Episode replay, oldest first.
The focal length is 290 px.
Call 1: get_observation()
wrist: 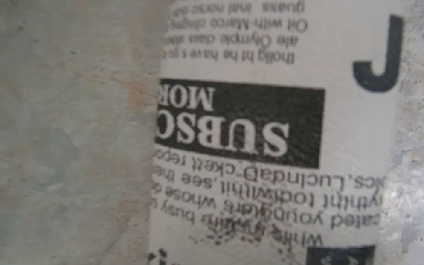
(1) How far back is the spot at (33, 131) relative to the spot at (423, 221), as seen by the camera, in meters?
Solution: My estimate is 0.025 metres.
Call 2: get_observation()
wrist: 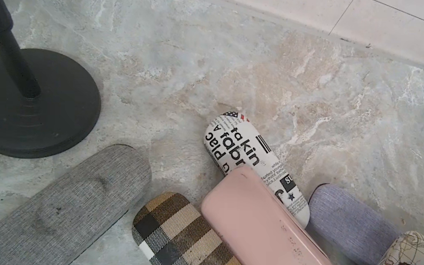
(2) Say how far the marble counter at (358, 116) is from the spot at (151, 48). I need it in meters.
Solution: Approximately 0.319 metres.
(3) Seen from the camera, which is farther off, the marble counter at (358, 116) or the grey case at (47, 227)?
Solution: That's the marble counter.
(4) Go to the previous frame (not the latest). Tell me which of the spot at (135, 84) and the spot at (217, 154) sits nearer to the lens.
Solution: The spot at (217, 154) sits closer.
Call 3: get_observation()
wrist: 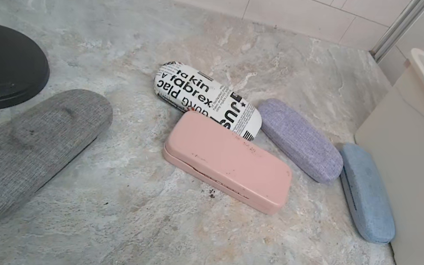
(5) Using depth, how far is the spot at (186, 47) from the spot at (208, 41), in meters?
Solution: It comes to 0.051 metres.
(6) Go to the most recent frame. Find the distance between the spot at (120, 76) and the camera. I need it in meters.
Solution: Close to 0.417 metres.
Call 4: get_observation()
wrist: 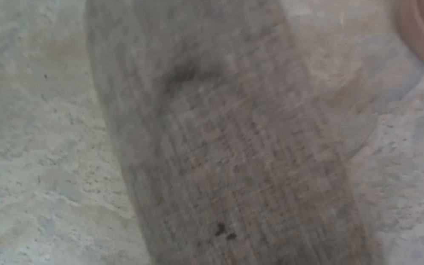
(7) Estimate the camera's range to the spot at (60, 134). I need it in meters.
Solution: Roughly 0.125 metres.
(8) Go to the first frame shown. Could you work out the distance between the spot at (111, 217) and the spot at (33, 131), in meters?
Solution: Estimated: 0.038 metres.
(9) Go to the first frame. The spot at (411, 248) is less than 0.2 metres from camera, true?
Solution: yes
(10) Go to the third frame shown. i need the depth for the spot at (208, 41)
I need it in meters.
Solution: It's 0.529 metres away.
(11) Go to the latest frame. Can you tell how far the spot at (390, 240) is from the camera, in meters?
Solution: 0.093 metres.
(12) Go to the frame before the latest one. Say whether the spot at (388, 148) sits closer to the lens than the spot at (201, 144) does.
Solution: no
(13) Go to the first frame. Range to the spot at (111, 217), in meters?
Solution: Looks like 0.112 metres.
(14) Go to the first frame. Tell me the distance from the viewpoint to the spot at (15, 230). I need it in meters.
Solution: The camera is 0.121 metres from the spot at (15, 230).
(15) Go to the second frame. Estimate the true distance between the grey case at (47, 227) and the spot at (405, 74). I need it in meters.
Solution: About 0.579 metres, straight-line.
